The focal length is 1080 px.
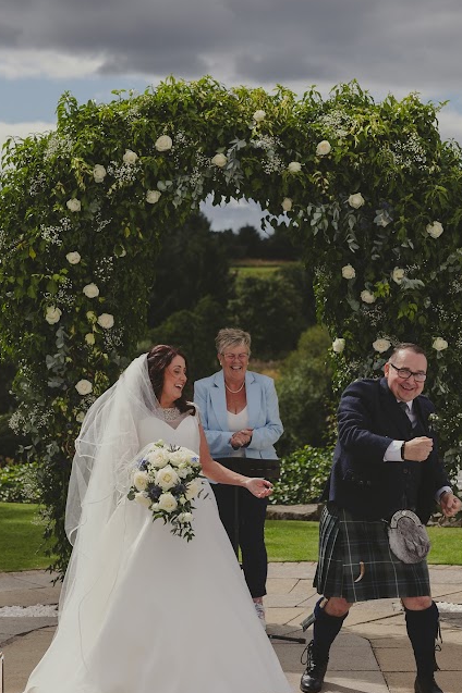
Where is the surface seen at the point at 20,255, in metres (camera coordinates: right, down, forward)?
(-1.40, -0.61, 7.17)

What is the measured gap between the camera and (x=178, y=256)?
2991 cm

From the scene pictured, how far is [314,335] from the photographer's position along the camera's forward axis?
1003 inches

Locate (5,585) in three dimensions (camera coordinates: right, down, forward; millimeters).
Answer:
(-1838, 1958, 8862)

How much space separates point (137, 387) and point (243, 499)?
151 centimetres

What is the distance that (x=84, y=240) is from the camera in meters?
7.16

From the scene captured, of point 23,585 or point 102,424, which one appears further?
point 23,585

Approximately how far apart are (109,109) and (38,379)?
1.89 meters

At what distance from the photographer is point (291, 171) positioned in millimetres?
7094

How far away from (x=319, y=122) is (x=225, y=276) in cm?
2318

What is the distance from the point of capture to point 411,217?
7156 millimetres

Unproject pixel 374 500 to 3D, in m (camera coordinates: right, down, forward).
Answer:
(0.73, 0.79, 5.51)

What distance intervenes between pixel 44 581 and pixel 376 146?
4.58 metres

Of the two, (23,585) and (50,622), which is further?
(23,585)

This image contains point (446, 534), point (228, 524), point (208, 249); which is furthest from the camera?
point (208, 249)

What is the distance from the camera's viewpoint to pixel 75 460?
236 inches

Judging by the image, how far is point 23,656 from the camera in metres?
6.45

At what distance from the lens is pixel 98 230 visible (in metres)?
7.20

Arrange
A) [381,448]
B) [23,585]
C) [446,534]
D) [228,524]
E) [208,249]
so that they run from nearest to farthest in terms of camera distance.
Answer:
[381,448]
[228,524]
[23,585]
[446,534]
[208,249]

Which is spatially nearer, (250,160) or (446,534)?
(250,160)

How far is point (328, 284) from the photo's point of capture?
7.42 meters

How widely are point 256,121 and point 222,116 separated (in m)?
0.23

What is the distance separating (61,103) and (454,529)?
284 inches
